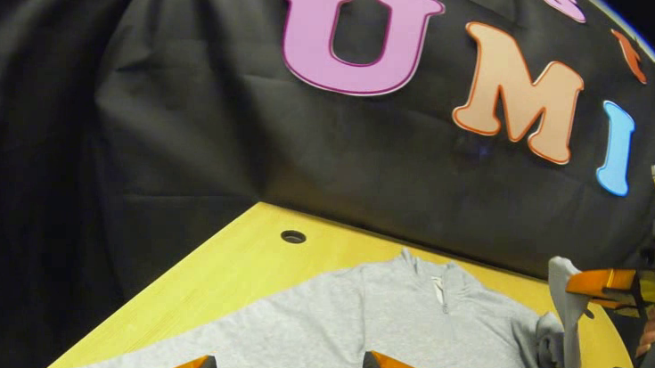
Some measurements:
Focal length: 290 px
Find the distance between the grey garment at (x=339, y=339) and the camera. Report lengths in millimetres. Leave out the unit.
300
Find the distance between the yellow table at (x=232, y=267) and the camera. Report lengths in millimetres. Leave out the unit.
414
Find the distance between the spot at pixel (x=192, y=295) and the camera. Report lengths in millimetres. Leave out the unit.
332
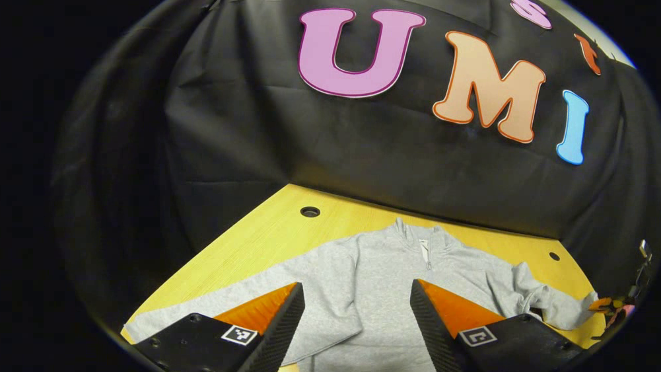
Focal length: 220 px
Find the distance between the grey garment at (x=366, y=295) and the camera. Report lengths in millimetres. Leave out the unit.
295
Find the distance between the spot at pixel (x=385, y=194) and the camera. Report lengths in millimetres. Leave out the unit.
572
Find the distance between the spot at pixel (x=302, y=147) and the camera. Report lengths in millimetres. Leave out the unit.
585
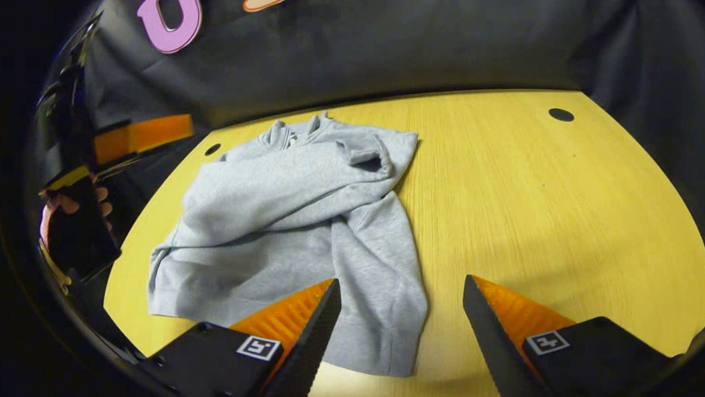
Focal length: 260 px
Find the distance between the black cloth wall at (x=399, y=34) and the camera. Report lengths in millimetres. Leave out the unit.
380
Find the distance between the yellow wooden table at (x=539, y=205) and the camera. Report lengths in millimetres. Leave out the unit.
218
Find the distance between the grey garment at (x=290, y=221) and the camera. Report lengths in millimetres. Leave out the unit.
286
